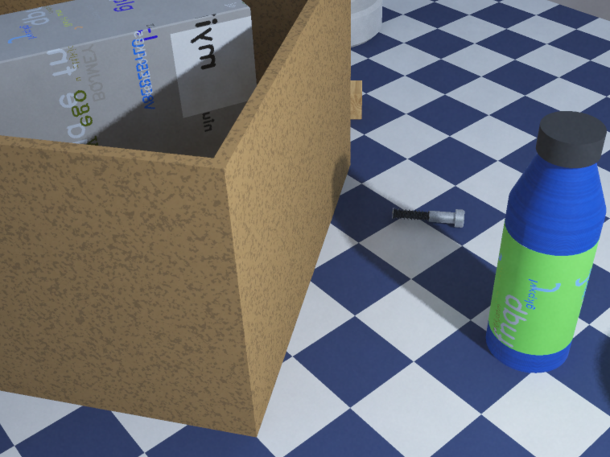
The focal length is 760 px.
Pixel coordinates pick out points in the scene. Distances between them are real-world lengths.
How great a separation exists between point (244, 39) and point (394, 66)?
30.5 cm

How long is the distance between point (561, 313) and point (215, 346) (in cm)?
18.1

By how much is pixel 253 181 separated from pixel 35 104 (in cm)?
15.3

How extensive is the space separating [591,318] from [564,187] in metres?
0.135

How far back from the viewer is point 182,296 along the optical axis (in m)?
0.345

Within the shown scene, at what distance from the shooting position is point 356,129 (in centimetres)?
63.6

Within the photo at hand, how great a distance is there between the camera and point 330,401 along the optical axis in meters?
0.416

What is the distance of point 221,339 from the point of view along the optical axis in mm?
358

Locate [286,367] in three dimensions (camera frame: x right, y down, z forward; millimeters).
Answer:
(-11, 80, 437)

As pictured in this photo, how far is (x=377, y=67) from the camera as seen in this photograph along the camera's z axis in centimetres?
72.2

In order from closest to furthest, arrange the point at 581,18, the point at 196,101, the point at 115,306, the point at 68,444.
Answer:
the point at 115,306
the point at 68,444
the point at 196,101
the point at 581,18

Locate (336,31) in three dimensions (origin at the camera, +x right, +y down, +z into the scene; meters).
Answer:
(0.020, -0.124, 0.478)

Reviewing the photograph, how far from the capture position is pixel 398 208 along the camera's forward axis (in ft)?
1.804

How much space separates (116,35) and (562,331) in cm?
28.8

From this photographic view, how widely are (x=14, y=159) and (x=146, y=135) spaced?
5.61 inches

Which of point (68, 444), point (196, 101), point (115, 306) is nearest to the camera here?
point (115, 306)

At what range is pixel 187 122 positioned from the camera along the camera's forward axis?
0.462 m

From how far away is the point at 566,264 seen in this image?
0.376m

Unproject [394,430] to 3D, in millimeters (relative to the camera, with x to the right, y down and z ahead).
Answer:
(47, 106, 401)

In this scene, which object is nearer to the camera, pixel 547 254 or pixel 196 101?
pixel 547 254

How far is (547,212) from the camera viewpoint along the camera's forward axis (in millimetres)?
363

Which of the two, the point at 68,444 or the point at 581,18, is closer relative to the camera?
the point at 68,444
